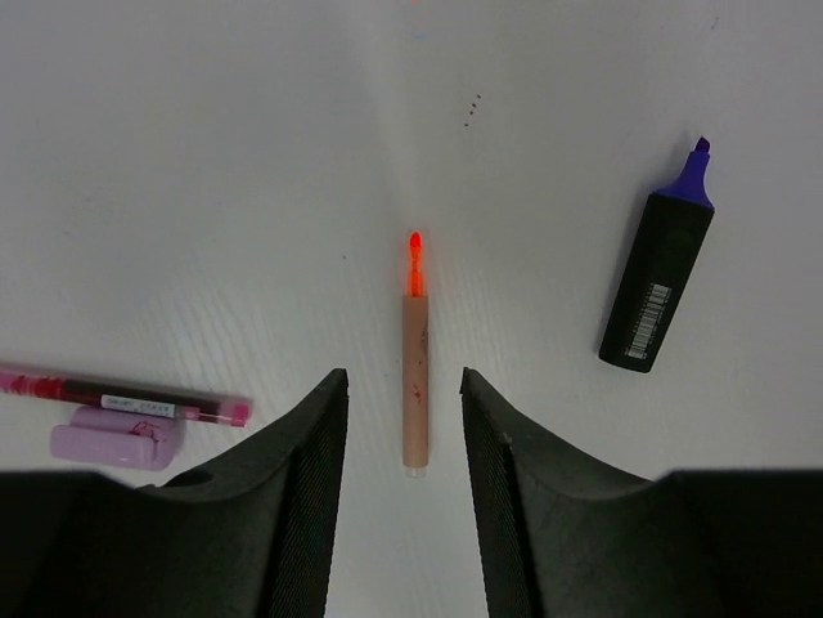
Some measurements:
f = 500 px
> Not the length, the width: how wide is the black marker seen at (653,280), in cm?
I'd estimate 2.6 centimeters.
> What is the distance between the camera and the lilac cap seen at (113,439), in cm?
Depth: 20.2 centimeters.
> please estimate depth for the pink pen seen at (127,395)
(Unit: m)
0.209 meters.
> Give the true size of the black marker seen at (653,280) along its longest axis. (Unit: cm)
Probably 10.0 centimeters.
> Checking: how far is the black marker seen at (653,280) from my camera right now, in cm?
Estimated at 20.7 centimeters.
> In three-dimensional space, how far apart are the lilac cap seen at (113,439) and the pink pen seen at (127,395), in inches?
Roughly 0.7 inches in a straight line.
